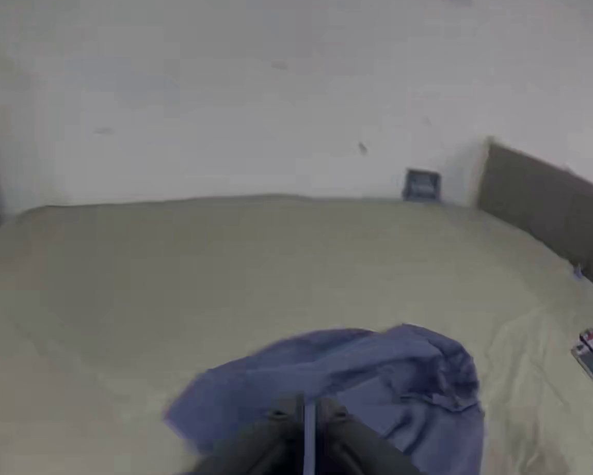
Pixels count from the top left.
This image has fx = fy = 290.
Prompt: Along the viewing direction, how far away is the point at 322,188 (mm)?
Response: Depth: 1140 mm.

Prompt: Of the point at 271,243 and the point at 159,437, which one is farther from the camera?
Response: The point at 271,243 sits farther back.

Prompt: In terms of depth, which comes first from the camera: the point at 112,107 or the point at 337,280?
Response: The point at 337,280 is nearer the lens.

Prompt: Need depth of the point at 213,151 from the camera. (in mm)
Response: Roughly 1006 mm.

